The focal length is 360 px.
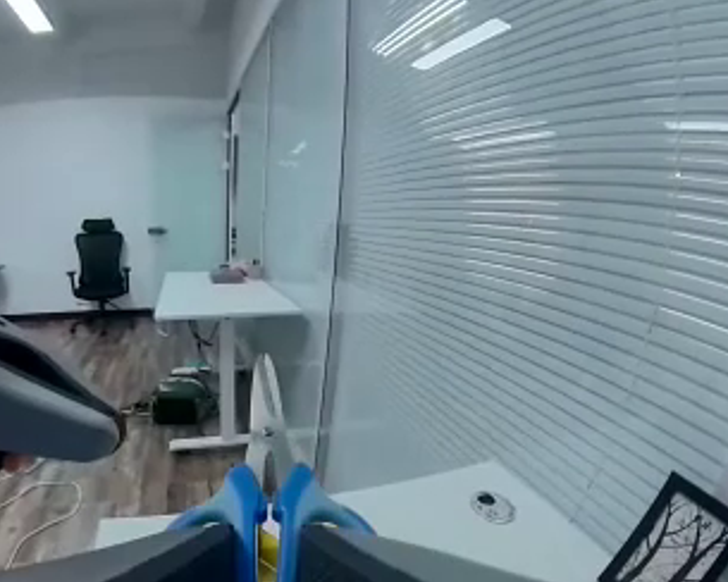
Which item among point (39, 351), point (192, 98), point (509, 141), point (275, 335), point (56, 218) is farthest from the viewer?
point (192, 98)

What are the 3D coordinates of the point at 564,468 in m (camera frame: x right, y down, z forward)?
(0.305, 0.244, 0.481)

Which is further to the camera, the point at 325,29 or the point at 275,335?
the point at 275,335

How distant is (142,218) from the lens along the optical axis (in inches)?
135.52

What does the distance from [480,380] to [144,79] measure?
14.237 feet

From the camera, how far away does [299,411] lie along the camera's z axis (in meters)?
1.58

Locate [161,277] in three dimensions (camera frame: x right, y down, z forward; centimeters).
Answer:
(-224.8, -20.6, 363.9)

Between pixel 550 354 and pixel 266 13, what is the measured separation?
2578mm

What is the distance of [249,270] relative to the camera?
2170mm

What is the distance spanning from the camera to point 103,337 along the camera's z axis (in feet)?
9.60

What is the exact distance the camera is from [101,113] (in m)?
3.06

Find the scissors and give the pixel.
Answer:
[268,568]

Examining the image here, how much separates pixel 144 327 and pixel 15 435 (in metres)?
3.91

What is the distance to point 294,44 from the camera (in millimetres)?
1637

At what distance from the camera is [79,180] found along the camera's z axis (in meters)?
3.05

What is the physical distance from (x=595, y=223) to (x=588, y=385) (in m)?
0.22

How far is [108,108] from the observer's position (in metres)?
3.09
